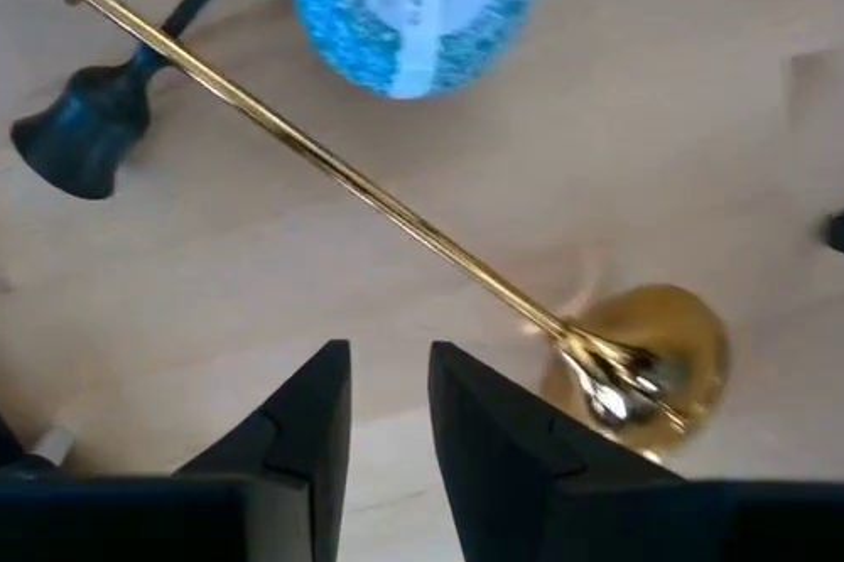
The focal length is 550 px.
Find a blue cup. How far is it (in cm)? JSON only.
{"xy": [416, 21], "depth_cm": 12.4}
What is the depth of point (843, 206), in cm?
19.3
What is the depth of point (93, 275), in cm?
19.0
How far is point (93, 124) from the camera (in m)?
0.145
